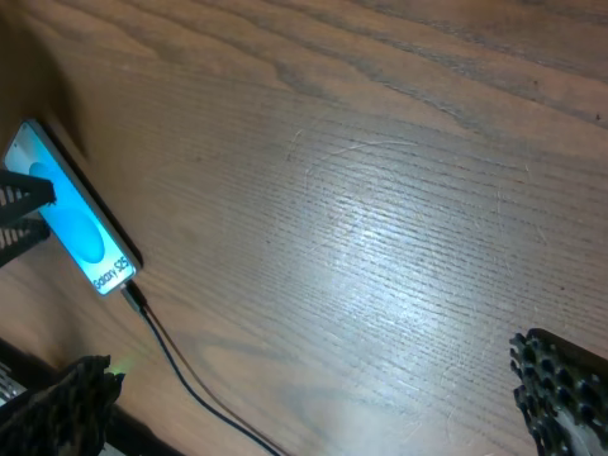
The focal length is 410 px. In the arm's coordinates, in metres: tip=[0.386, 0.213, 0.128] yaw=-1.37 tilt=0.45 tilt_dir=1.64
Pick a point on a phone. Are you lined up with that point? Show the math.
Phone: at (77, 221)
Going straight down, the gripper lands at: (415, 208)
Error right in the image ≈ -0.260 m
Error up in the image ≈ -0.048 m
Image right, in the arm's axes = (cos(yaw), sin(yaw)) = (cos(-1.37), sin(-1.37)) = (0.199, -0.980)
Image up, in the arm's axes = (-sin(yaw), cos(yaw)) = (0.980, 0.199)
Move = error right × image right + error up × image up = -0.260 × (0.199, -0.980) + (-0.048) × (0.980, 0.199) = (-0.099, 0.245) m
Goal = tip + move = (0.386, 0.213) + (-0.099, 0.245) = (0.287, 0.458) m
Length of the move = √((-0.099)² + 0.245²) = 0.264 m
Lined up (within 0.02 m)? 0.264 ≥ 0.02, so no
